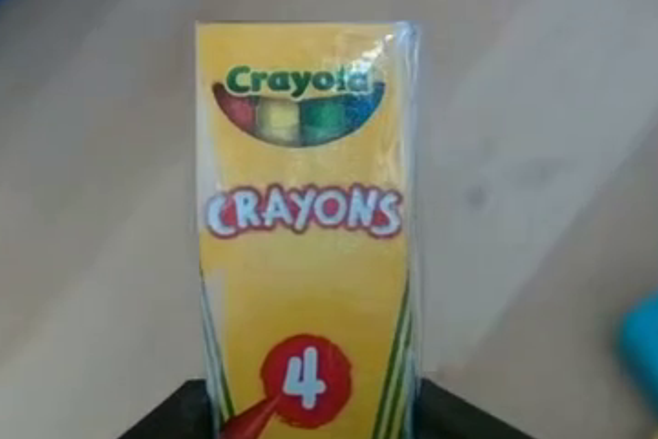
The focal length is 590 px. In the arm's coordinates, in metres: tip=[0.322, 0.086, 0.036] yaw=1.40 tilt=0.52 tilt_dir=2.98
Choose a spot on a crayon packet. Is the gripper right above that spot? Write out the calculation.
Crayon packet: at (309, 291)
Spot straight below the gripper: (302, 399)
Gap right in the picture ≈ 0.001 m
Gap up in the picture ≈ 0.018 m
Picture right, in the arm's axes = (cos(yaw), sin(yaw)) = (cos(1.40), sin(1.40)) = (0.170, 0.985)
Picture up, in the arm's axes = (-sin(yaw), cos(yaw)) = (-0.985, 0.170)
Move = gap right · picture right + gap up · picture up = 0.001 · (0.170, 0.985) + 0.018 · (-0.985, 0.170) = (-0.018, 0.004) m
Target = tip + move = (0.322, 0.086) + (-0.018, 0.004) = (0.304, 0.090) m
Length of the move = √((-0.018)² + 0.004²) = 0.018 m
Lined up (within 0.02 m)? 0.018 < 0.02, so yes
